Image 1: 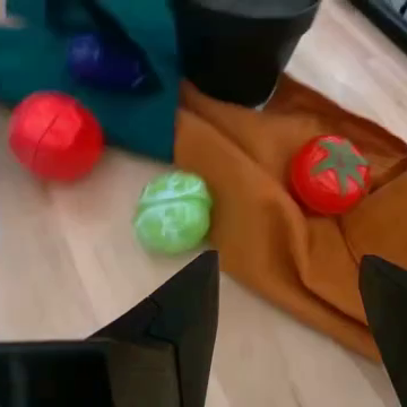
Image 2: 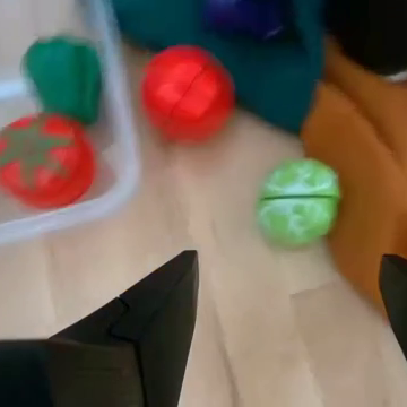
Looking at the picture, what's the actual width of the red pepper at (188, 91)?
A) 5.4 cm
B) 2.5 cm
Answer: A) 5.4 cm
